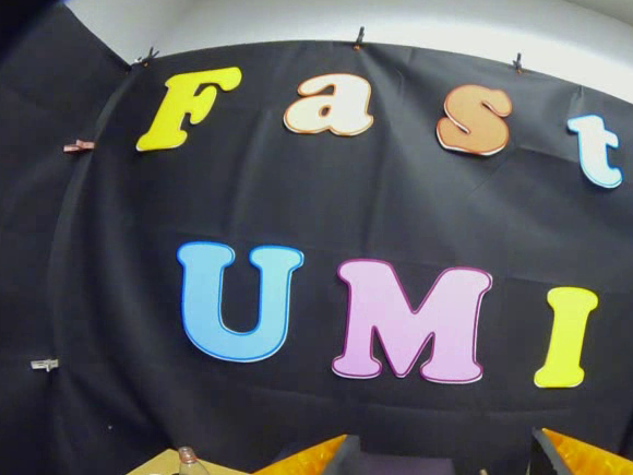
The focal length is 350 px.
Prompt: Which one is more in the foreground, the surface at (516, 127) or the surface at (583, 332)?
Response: the surface at (583, 332)

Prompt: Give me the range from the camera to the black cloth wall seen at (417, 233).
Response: 28.7 in

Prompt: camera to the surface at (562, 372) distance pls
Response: 23.7 in

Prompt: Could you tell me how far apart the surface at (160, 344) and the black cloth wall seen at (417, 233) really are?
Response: 27.4 in

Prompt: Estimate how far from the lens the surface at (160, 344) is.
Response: 30.9 in

